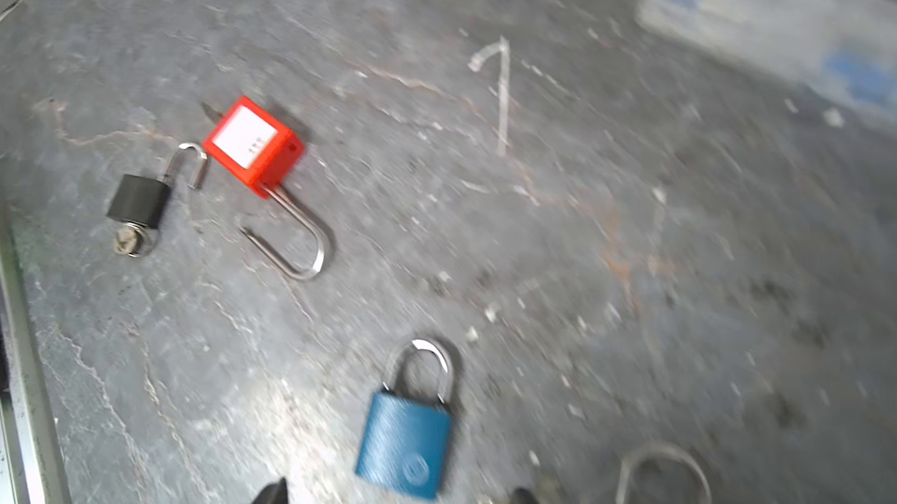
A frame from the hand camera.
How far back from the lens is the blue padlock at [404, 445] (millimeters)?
Approximately 179 mm
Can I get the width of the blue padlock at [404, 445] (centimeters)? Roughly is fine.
Approximately 4 cm
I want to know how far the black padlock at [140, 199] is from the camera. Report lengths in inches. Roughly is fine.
Approximately 10 in
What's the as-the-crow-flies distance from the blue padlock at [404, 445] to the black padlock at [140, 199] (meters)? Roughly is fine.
Approximately 0.21 m
